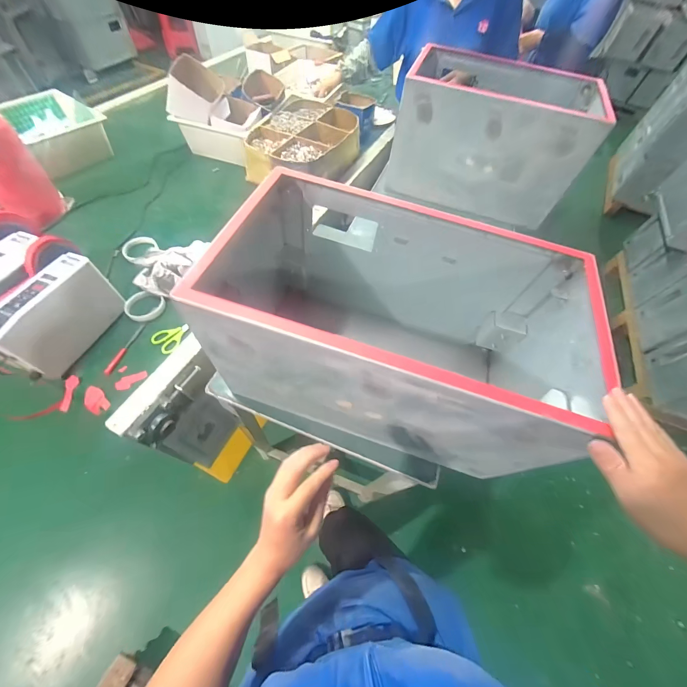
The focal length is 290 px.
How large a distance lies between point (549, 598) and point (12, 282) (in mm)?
1867

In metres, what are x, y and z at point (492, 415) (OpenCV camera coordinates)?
(0.171, 0.082, 0.335)

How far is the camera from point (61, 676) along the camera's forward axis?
2.968 feet

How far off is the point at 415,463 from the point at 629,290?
1964 mm

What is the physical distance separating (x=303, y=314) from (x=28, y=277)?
1.712 feet

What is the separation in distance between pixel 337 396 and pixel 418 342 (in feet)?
1.249

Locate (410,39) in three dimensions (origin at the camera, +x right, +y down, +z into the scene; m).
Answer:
(0.244, -1.106, 1.067)

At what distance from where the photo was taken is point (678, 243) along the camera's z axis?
141.5 cm

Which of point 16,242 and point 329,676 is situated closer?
point 329,676

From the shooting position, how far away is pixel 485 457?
464mm

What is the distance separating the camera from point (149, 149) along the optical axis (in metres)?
1.013

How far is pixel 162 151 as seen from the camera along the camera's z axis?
1029 mm

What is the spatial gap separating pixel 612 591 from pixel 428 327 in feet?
4.165

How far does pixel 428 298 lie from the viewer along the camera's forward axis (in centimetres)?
65.1

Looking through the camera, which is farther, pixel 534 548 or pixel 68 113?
pixel 534 548

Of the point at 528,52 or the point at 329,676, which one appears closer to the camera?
the point at 329,676

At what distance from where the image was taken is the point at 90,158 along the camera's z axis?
0.971 m

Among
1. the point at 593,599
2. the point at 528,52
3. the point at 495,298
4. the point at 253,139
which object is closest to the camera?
the point at 495,298

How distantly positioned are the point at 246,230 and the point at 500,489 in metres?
1.407

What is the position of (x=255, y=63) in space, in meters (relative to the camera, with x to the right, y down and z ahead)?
(-0.389, -1.232, 1.286)

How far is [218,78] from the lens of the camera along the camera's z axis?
1012 mm

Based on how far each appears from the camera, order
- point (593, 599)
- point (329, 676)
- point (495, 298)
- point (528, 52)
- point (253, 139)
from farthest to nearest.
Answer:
point (528, 52), point (593, 599), point (253, 139), point (495, 298), point (329, 676)

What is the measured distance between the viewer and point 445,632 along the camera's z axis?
1.212 ft
